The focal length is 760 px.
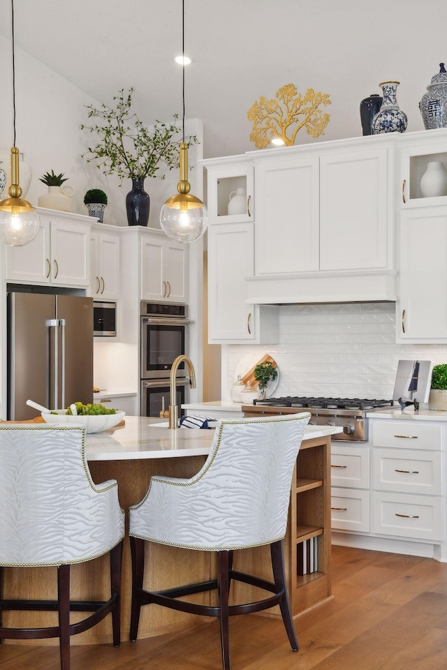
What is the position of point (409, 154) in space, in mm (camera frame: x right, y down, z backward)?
(1184, -1148, -4863)

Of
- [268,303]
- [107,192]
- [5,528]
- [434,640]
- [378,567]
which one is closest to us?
[5,528]

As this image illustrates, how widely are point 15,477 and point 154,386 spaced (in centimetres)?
424

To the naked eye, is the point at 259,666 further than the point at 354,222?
No

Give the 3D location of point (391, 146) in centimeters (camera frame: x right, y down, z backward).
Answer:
(107, -120, -486)

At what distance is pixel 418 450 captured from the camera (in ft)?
14.9

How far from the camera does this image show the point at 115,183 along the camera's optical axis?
286 inches

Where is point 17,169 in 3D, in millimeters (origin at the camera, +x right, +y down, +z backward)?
(-928, -748, -3449)

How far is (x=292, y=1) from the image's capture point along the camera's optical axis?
17.3 ft

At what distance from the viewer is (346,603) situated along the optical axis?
3668 millimetres

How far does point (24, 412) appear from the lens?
5.53 metres

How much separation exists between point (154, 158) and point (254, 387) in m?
2.50

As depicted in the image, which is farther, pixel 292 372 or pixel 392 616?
pixel 292 372

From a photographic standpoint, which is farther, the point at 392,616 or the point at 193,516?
the point at 392,616

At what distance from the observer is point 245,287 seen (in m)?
5.51

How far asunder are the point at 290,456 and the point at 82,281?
3631 mm

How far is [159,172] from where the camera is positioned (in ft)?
24.2

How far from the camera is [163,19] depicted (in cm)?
579

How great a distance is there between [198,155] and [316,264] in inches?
95.3

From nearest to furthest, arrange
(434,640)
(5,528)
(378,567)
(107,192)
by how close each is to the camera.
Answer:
(5,528)
(434,640)
(378,567)
(107,192)

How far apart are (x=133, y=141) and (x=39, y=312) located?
248 centimetres

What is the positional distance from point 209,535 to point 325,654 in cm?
72

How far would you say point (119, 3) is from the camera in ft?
18.5
